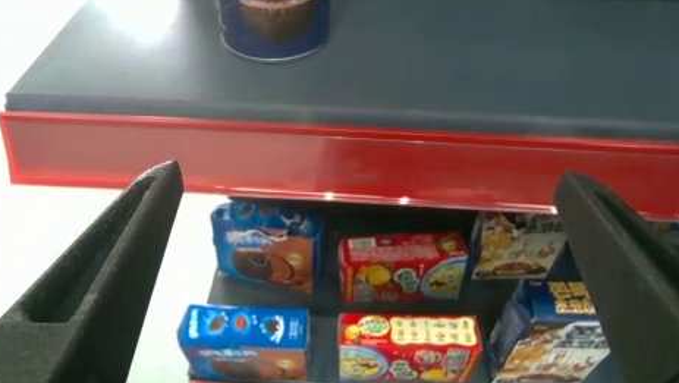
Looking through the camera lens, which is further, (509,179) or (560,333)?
(560,333)

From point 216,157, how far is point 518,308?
314 millimetres

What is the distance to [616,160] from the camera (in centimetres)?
22.0

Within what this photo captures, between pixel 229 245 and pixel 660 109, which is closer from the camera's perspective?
pixel 660 109

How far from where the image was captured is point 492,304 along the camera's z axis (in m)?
0.54

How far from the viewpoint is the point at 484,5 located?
291 millimetres

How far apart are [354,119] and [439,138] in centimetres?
4.0

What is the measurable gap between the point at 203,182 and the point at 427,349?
0.30m

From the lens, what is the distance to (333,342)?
0.50 metres

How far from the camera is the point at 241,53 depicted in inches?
9.89

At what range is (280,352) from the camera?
44.0 cm

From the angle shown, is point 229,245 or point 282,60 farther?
point 229,245

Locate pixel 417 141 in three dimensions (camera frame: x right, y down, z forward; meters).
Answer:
(0.035, -0.023, 0.220)

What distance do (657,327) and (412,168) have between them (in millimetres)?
148

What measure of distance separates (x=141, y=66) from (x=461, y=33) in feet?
0.56

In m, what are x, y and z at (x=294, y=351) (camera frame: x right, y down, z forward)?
(-0.042, 0.148, 0.437)

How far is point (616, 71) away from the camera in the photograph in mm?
248

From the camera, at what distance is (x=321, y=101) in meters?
0.23

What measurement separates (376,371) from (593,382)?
22.5 centimetres

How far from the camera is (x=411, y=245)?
1.677ft

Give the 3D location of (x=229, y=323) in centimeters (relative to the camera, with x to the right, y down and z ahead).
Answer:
(-10.4, 12.5, 44.7)
